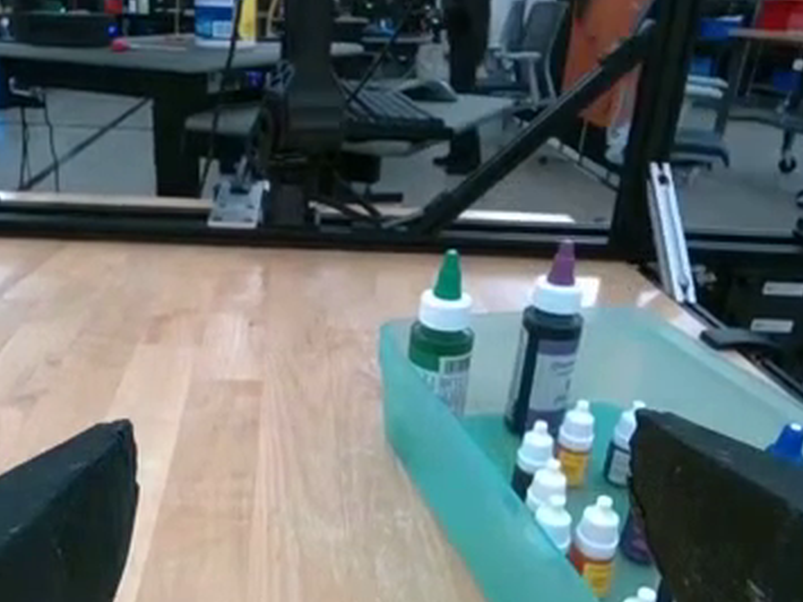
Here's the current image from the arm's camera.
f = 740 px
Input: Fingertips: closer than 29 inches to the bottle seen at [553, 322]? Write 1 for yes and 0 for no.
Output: 1
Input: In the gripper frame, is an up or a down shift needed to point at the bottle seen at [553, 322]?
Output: down
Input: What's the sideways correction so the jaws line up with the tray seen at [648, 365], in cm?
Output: right by 20.9 centimeters
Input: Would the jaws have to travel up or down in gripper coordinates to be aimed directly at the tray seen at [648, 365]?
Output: down
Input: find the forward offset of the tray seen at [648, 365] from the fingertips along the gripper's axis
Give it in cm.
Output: 33.8 centimeters
